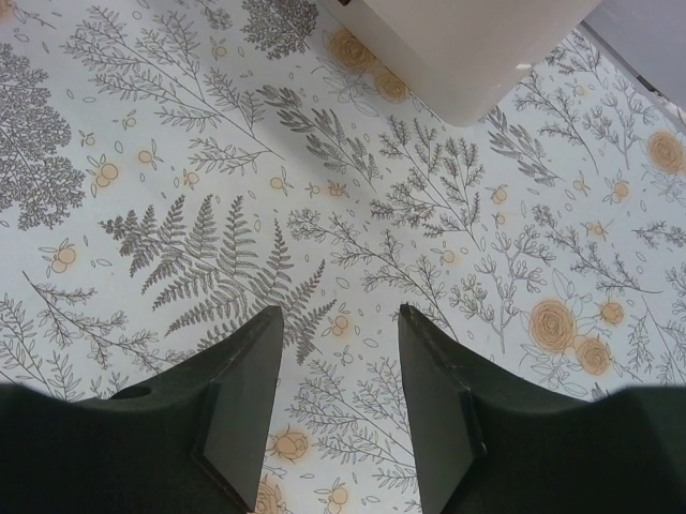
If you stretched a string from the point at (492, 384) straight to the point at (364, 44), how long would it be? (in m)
~0.313 m

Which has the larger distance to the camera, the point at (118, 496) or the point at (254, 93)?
the point at (254, 93)

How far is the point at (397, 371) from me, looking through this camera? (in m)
~0.287 m

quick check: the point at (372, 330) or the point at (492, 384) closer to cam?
the point at (492, 384)

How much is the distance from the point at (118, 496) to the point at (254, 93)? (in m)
~0.296 m

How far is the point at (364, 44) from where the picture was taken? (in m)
~0.326 m

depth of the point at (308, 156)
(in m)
~0.302 m

